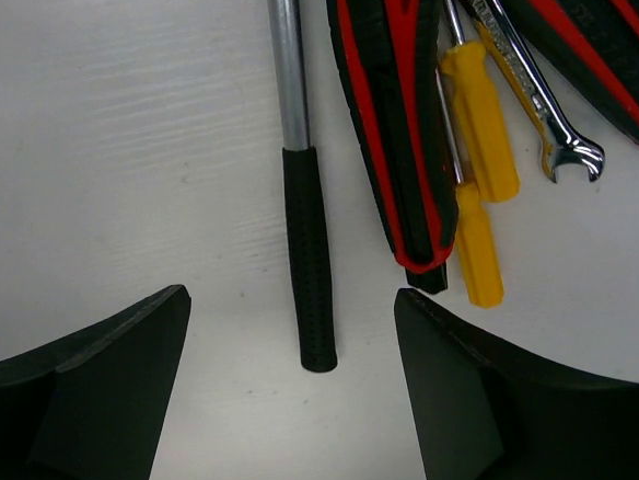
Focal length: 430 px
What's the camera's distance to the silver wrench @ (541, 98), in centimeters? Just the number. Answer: 17.2
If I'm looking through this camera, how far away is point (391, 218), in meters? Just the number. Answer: 0.183
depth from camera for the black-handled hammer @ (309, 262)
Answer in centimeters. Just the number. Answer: 20.0
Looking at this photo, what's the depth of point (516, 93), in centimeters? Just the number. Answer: 17.4
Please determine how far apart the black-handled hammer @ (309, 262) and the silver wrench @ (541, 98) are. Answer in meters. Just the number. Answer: 0.118
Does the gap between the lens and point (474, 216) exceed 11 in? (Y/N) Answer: N.
